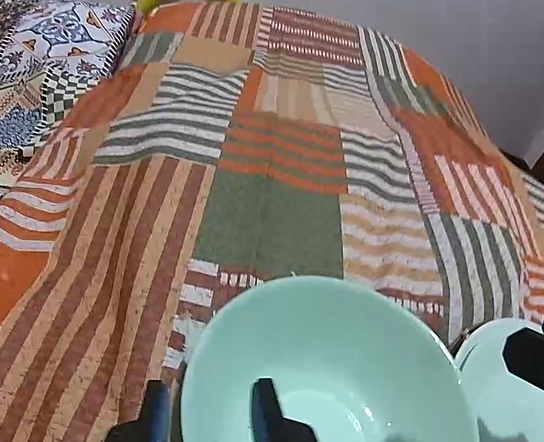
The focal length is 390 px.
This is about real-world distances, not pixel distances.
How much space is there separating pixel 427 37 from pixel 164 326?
5.907ft

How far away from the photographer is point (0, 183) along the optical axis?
1.267 feet

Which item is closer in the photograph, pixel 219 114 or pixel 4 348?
pixel 4 348

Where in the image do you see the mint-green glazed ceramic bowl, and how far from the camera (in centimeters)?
[340, 365], 18.8 centimeters

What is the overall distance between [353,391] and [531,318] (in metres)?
0.219

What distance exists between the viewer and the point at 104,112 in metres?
0.452

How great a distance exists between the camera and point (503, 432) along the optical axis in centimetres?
20.6

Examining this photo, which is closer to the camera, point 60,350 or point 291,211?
point 60,350

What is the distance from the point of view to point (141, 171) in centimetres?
31.9

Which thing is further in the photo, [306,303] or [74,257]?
[74,257]

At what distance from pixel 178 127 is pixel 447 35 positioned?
170.3 cm

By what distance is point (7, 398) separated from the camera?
0.172 m

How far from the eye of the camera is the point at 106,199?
311mm

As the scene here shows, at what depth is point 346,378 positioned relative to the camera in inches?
7.36

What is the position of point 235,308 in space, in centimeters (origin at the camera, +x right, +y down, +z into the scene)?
(-1.5, 3.7, 16.2)

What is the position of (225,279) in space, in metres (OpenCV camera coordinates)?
(-0.031, 0.039, 0.256)

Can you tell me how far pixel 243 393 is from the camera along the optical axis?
161 mm

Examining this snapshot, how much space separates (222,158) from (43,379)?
0.232 meters
